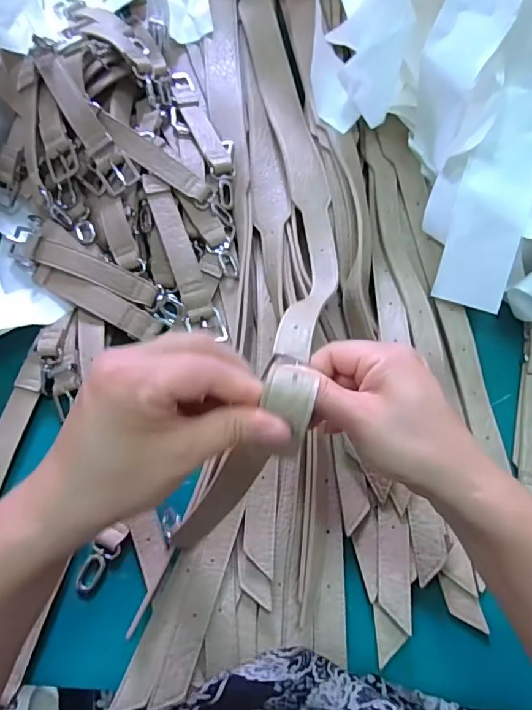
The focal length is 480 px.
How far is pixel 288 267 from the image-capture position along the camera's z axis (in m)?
0.43

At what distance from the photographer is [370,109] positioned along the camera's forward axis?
0.45 m

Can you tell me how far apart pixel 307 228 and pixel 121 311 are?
0.19m

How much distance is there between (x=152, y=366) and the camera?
0.664 feet

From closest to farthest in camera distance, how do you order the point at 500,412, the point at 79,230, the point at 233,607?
the point at 233,607 < the point at 500,412 < the point at 79,230

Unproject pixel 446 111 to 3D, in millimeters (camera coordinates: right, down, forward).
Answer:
(154, -207, 409)

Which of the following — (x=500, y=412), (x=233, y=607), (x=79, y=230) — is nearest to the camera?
(x=233, y=607)

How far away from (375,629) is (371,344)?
0.774 feet

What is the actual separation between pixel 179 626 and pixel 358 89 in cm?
48.2

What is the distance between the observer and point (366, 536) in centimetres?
38.4

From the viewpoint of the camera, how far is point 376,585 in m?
0.37

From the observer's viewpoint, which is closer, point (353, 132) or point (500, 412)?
point (500, 412)

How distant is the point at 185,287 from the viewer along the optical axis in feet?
1.45

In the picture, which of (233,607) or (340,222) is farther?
(340,222)

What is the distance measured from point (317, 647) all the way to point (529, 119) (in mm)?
445

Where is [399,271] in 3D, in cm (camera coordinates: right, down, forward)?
(12.2, -7.7, 44.0)

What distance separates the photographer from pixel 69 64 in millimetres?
470

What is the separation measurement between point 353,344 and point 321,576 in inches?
8.07

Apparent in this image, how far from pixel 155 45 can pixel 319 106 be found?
0.21 metres

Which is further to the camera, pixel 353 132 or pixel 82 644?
pixel 353 132

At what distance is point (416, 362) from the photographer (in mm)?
261

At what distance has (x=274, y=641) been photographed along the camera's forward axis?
36.4 cm

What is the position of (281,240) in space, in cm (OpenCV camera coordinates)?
(1.4, -10.7, 44.8)
